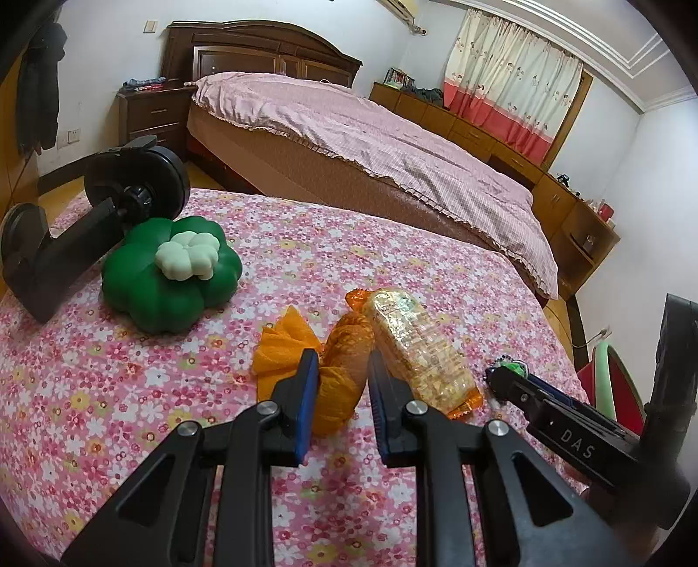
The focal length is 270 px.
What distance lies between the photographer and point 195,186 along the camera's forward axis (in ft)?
3.85

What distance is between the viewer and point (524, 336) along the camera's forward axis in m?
0.23

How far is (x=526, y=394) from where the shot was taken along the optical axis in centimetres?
12.8

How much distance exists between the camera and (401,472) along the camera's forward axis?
11.2 cm

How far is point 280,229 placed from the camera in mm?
221

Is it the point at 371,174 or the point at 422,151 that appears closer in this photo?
the point at 371,174

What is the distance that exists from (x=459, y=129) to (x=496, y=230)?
2.53 m

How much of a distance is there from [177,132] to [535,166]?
10.452 ft

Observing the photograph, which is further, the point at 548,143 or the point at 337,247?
the point at 548,143

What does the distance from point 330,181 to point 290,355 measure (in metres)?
0.81

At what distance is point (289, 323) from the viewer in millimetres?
138

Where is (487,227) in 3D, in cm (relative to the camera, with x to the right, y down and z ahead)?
(40.2, -17.3, 67.1)

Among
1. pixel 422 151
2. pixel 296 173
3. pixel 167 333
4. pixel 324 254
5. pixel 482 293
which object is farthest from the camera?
pixel 422 151

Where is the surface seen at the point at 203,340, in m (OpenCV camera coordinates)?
(-0.078, 0.028, 0.131)

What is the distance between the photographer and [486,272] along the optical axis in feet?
0.96

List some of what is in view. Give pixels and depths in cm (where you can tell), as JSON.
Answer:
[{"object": "crumpled orange net bag", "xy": [336, 380]}, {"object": "floral tablecloth", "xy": [131, 393], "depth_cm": 9.4}, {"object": "black clamp stand", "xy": [81, 244]}, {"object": "pink cover", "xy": [393, 144]}]

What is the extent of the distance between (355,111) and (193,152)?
101.5 centimetres

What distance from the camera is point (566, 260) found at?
1.90m
